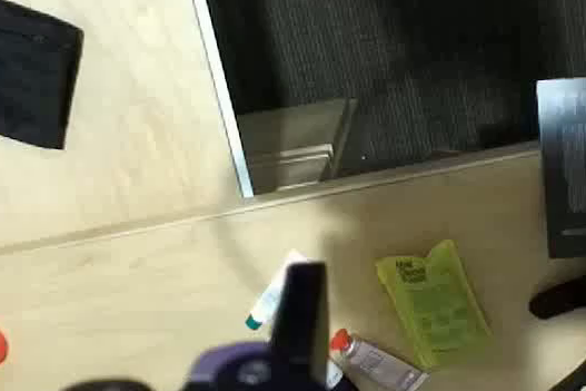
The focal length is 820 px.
Input: The yellow pouch: how wide?
Output: 5.7 cm
Input: Please report the distance between the lens and the yellow pouch.
Output: 60.6 cm
